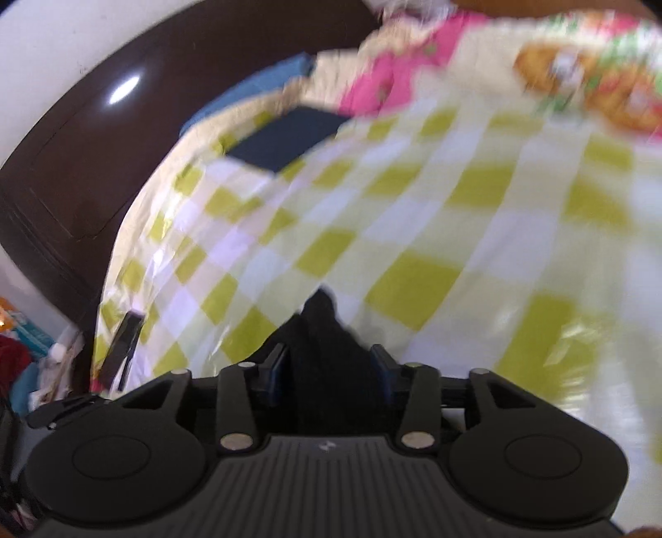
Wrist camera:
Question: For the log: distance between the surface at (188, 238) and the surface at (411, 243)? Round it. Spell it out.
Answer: Forty-one centimetres.

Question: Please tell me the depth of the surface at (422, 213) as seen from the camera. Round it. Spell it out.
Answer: Twenty-six centimetres.

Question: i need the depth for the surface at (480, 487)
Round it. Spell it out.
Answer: Four centimetres.

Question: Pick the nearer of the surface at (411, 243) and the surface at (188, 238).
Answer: The surface at (411, 243).

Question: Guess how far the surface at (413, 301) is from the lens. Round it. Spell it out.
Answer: Twenty centimetres.

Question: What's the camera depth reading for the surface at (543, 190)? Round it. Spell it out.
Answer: Nineteen centimetres.

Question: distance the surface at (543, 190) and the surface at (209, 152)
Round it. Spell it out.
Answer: Fifty-seven centimetres.

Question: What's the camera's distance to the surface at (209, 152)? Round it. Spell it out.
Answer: Fifty-five centimetres.

